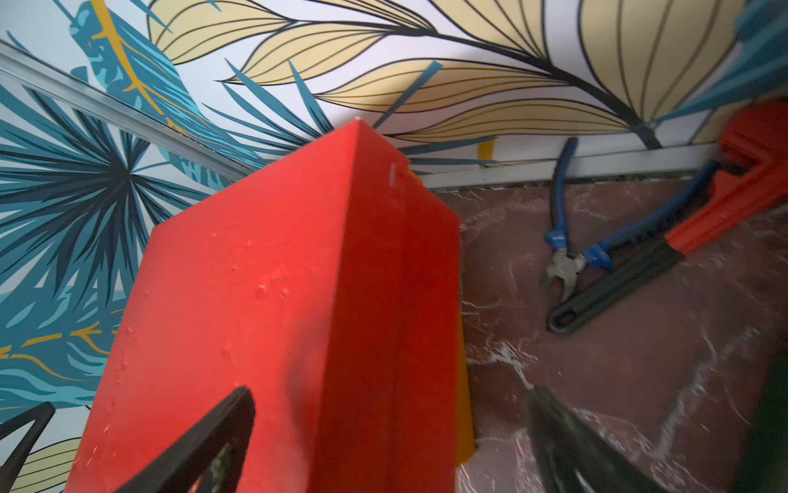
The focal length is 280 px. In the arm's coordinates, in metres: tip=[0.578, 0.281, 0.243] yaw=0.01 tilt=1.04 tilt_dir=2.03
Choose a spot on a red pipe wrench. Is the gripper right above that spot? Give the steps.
Red pipe wrench: pixel (704, 222)
Going straight down, the gripper lands at: (389, 400)
Error right in the image ~ 0.146 m
Error up in the image ~ 0.107 m
Image right, in the arm's axes = (cos(yaw), sin(yaw)) = (cos(0.01), sin(0.01)) = (1.000, 0.010)
Image up, in the arm's axes = (-sin(yaw), cos(yaw)) = (-0.010, 1.000)
Move = error right * image right + error up * image up = 0.146 * (1.000, 0.010) + 0.107 * (-0.010, 1.000) = (0.145, 0.108) m
Target = tip + move = (0.578, 0.281) + (0.145, 0.108) = (0.723, 0.389) m
Length of the move = sqrt(0.145**2 + 0.108**2) = 0.181 m
Lined up (within 0.02 m)? 0.181 >= 0.02, so no
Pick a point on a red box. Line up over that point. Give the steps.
Red box: pixel (278, 298)
Going straight down, the gripper lands at: (389, 400)
Error right in the image ~ -0.059 m
Error up in the image ~ 0.040 m
Image right, in the arm's axes = (cos(yaw), sin(yaw)) = (cos(0.01), sin(0.01)) = (1.000, 0.010)
Image up, in the arm's axes = (-sin(yaw), cos(yaw)) = (-0.010, 1.000)
Move = error right * image right + error up * image up = -0.059 * (1.000, 0.010) + 0.040 * (-0.010, 1.000) = (-0.059, 0.039) m
Target = tip + move = (0.578, 0.281) + (-0.059, 0.039) = (0.519, 0.320) m
Length of the move = sqrt((-0.059)**2 + 0.039**2) = 0.071 m
Already lined up (within 0.02 m)? 0.071 >= 0.02, so no
